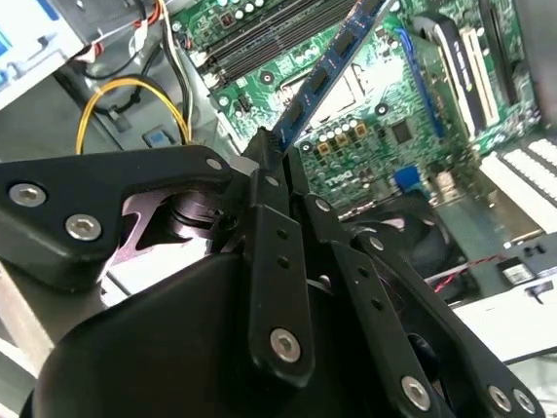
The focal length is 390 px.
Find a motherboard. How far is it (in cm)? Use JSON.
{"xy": [434, 92], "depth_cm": 29.8}
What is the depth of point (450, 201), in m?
0.340
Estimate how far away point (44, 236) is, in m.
0.066
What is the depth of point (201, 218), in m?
0.111
